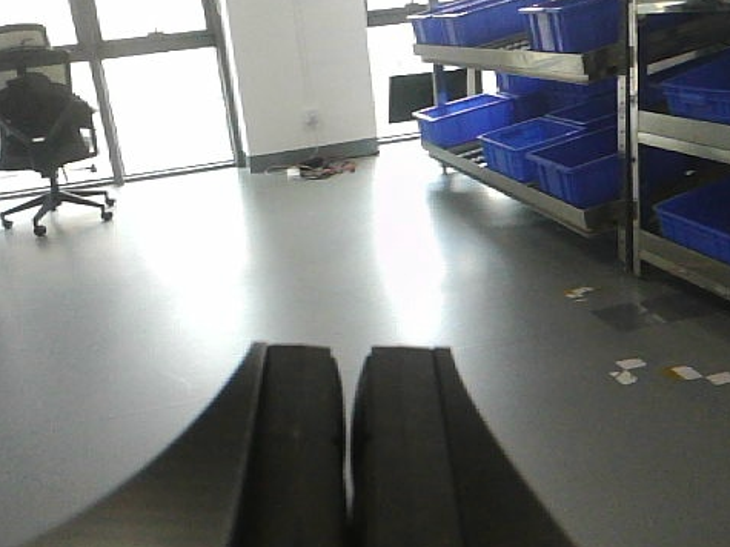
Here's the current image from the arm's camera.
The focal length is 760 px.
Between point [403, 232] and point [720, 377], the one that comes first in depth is point [720, 377].
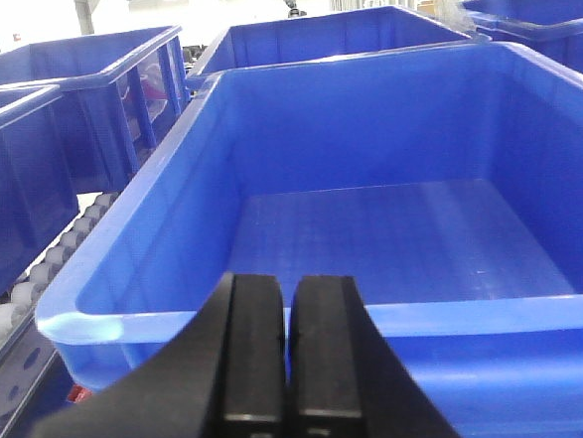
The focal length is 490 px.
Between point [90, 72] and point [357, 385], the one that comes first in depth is point [357, 385].
